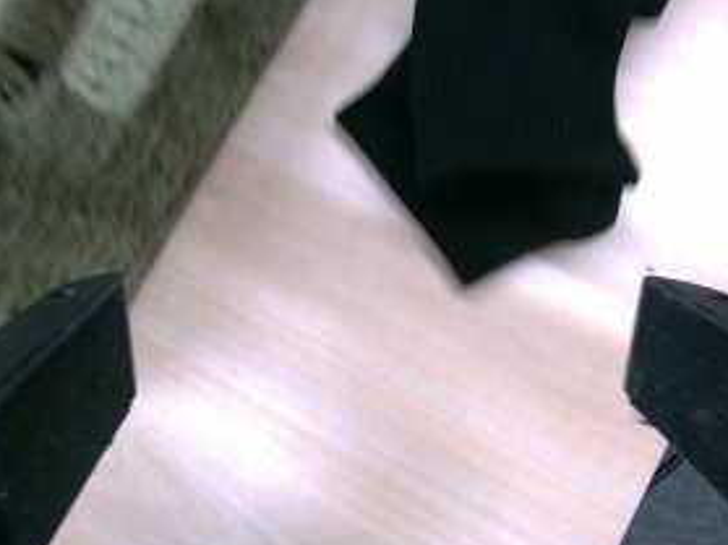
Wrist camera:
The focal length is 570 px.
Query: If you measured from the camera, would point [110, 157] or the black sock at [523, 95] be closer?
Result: point [110, 157]
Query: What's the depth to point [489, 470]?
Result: approx. 203 millimetres
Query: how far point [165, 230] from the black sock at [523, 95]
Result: approx. 143 millimetres
